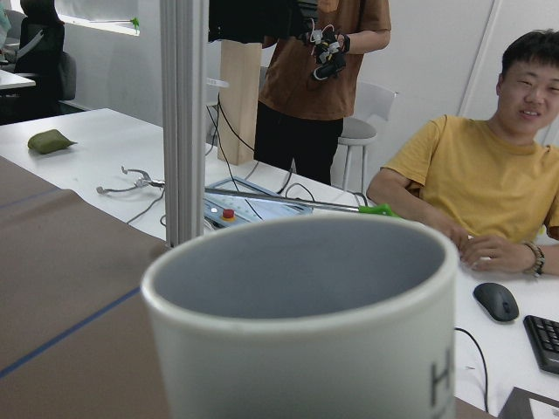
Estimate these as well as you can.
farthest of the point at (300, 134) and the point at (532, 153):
the point at (300, 134)
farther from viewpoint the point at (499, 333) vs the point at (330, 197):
the point at (330, 197)
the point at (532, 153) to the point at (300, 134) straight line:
83.8 centimetres
